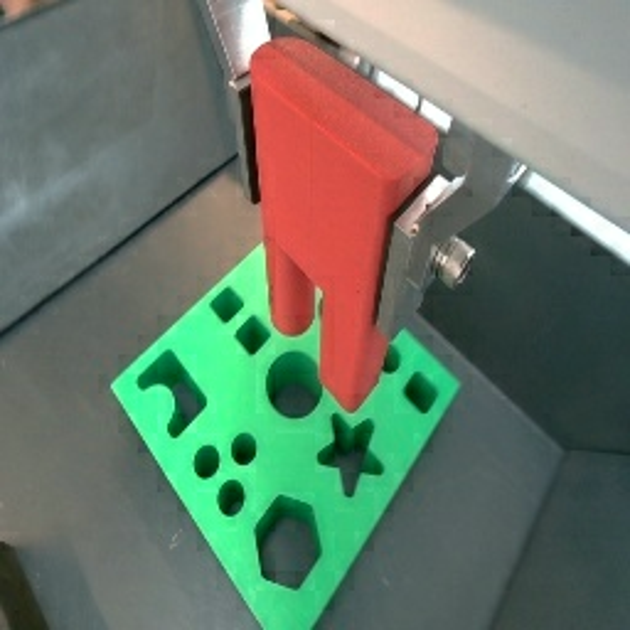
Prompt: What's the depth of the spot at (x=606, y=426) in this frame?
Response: about 354 millimeters

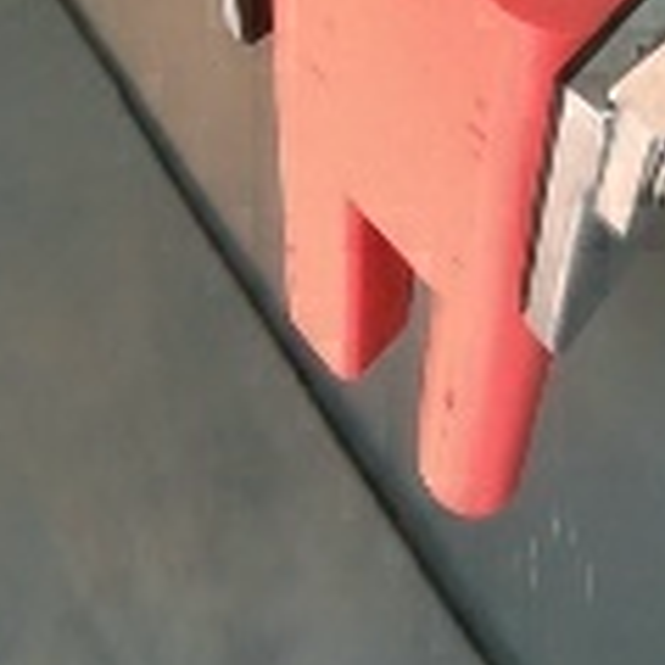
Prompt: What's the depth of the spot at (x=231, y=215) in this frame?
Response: about 437 millimeters

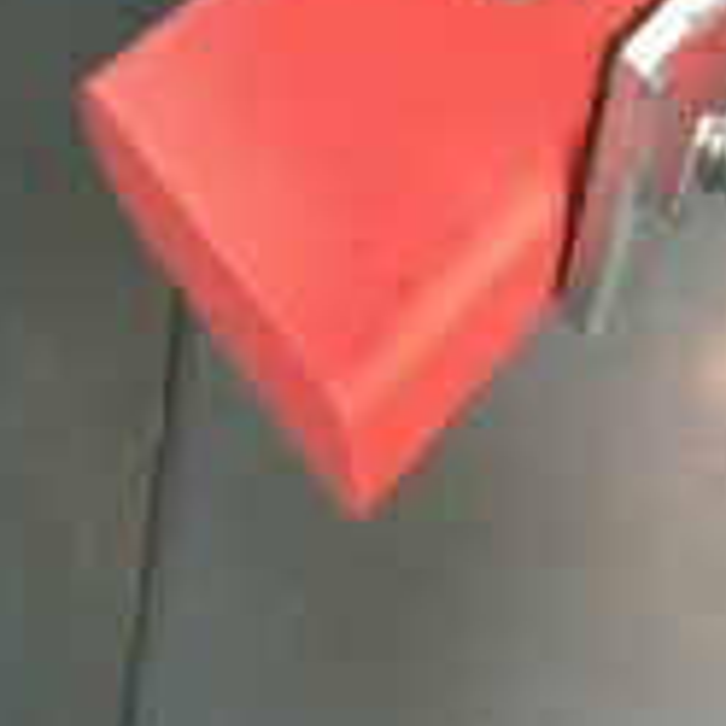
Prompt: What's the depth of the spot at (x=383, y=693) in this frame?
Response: about 258 millimeters

